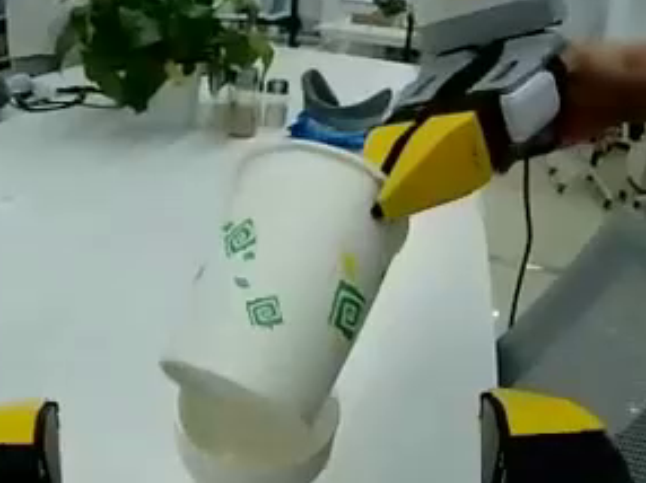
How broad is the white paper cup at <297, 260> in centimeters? About 5 cm.
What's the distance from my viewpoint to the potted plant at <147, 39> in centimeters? About 72 cm.
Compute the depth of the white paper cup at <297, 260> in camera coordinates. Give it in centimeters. About 14 cm.
